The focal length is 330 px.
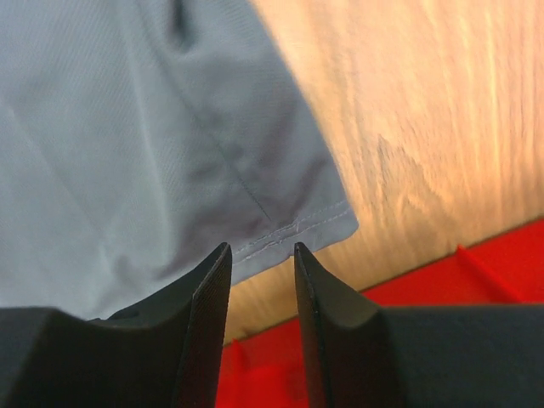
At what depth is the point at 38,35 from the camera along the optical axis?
12.7 cm

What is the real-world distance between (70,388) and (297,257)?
93 mm

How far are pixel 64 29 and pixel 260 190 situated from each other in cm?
10.2

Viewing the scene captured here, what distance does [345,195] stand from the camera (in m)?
0.18

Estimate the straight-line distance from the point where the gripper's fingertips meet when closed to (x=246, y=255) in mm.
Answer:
36

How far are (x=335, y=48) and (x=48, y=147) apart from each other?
0.442ft

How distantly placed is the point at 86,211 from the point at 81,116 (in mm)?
46

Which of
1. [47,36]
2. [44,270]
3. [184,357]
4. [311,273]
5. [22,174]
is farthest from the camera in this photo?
[44,270]

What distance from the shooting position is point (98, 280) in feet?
0.59

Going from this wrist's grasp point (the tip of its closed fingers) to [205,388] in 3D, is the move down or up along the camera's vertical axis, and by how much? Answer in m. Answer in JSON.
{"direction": "down", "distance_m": 0.031}

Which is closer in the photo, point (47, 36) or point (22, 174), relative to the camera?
point (47, 36)

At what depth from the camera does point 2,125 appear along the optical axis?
14.0 cm

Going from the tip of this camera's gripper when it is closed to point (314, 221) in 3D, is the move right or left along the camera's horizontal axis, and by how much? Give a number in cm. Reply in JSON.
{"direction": "right", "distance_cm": 2.7}

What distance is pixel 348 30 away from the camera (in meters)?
0.14

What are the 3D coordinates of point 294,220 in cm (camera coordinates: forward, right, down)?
(17.5, 1.1, 0.8)

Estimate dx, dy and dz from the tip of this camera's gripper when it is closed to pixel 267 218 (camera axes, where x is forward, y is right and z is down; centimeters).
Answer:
(2.3, 0.2, -1.3)

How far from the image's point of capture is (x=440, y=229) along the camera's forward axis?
19.8 cm

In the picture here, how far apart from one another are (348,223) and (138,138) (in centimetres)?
11.4

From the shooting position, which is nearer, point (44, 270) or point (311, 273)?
point (311, 273)

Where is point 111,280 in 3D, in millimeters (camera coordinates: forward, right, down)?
(182, -89, 41)

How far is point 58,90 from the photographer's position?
0.449 feet

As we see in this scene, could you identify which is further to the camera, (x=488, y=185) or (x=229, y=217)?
(x=488, y=185)

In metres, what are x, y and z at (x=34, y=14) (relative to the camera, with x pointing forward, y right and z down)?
(0.124, -0.090, -0.072)

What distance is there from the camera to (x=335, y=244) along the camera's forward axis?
193 millimetres

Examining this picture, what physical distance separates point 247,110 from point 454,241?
149 millimetres

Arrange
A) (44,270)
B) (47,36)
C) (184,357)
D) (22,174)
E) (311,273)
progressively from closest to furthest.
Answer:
(184,357) → (311,273) → (47,36) → (22,174) → (44,270)

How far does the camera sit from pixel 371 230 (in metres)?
0.19
